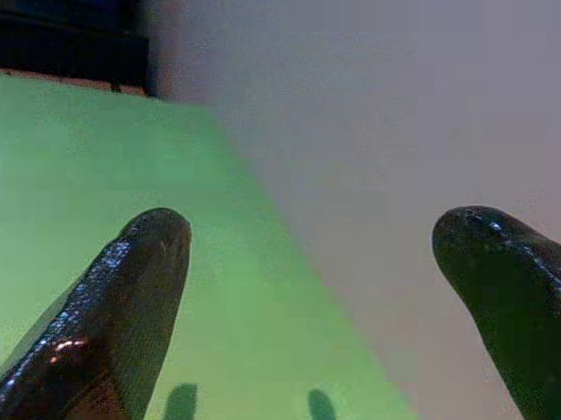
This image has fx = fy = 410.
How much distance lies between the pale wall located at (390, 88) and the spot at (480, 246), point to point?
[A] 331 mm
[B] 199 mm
B
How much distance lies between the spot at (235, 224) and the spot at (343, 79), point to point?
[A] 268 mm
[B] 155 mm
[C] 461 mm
B
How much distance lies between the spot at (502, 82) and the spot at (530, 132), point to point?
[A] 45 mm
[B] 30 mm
B
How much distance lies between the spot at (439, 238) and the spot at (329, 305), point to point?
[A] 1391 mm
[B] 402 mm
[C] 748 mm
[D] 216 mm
D
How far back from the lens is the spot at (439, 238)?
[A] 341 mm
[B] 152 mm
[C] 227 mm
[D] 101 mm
D
